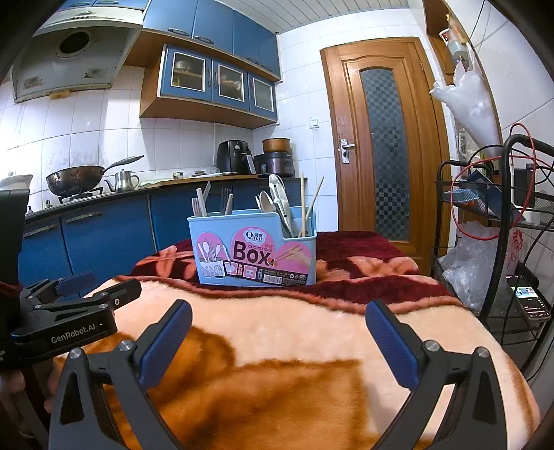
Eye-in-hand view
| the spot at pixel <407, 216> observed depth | 125.9 cm |
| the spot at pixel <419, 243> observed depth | 124.6 cm |
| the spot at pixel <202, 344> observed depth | 17.9 cm |
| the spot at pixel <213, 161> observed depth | 152.1 cm |
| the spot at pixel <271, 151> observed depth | 153.3 cm |
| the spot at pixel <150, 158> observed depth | 111.3 cm |
